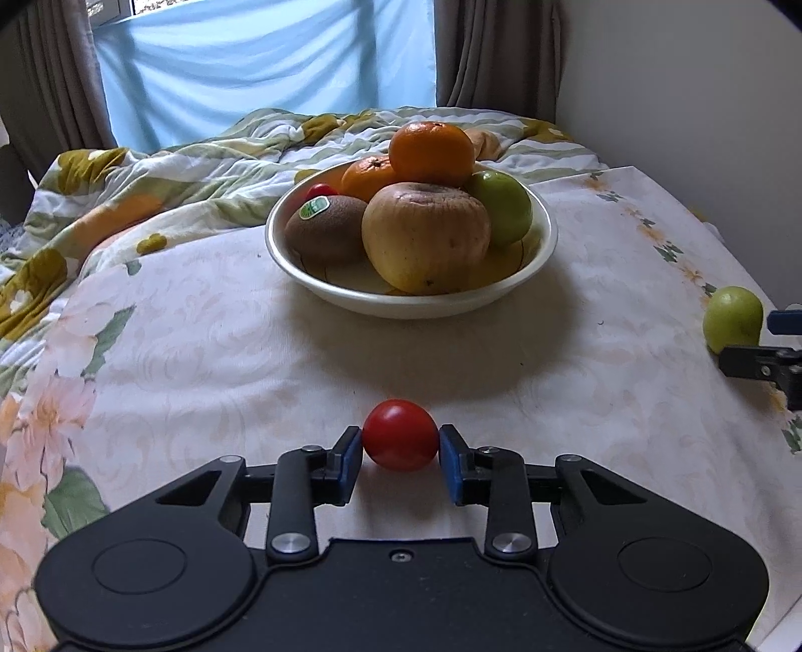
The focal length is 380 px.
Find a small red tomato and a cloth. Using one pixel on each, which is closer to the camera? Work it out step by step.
Small red tomato: at (399, 433), depth ≈ 13.8 cm
Cloth: at (185, 68), depth ≈ 91.0 cm
Depths: 13.8 < 91.0
Answer: small red tomato
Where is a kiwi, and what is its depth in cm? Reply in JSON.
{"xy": [324, 229], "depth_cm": 21.2}
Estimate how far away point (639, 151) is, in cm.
77.8
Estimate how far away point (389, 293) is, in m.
0.22
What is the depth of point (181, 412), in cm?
17.9
